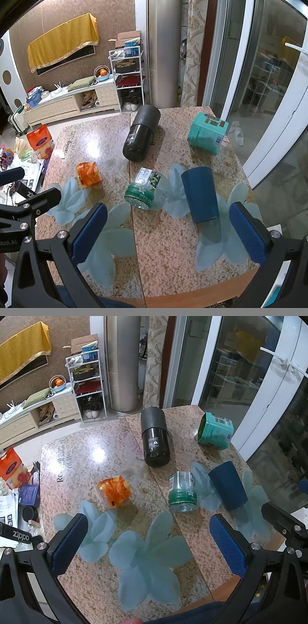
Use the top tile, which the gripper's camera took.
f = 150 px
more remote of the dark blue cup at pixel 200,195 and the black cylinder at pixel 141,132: black cylinder
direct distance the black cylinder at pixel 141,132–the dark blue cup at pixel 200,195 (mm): 223
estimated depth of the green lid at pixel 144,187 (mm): 305
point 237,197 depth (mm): 330
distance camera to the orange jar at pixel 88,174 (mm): 342
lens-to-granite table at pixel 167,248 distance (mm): 273
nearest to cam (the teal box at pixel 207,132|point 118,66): teal box at pixel 207,132
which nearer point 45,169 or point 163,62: point 45,169
